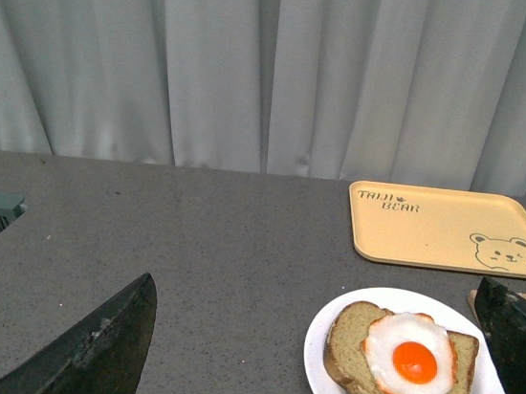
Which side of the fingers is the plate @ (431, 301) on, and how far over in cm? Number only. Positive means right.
17.8
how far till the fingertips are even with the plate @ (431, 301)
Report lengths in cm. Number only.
27.2
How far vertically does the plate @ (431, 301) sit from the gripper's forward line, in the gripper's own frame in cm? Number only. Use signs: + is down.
25.4
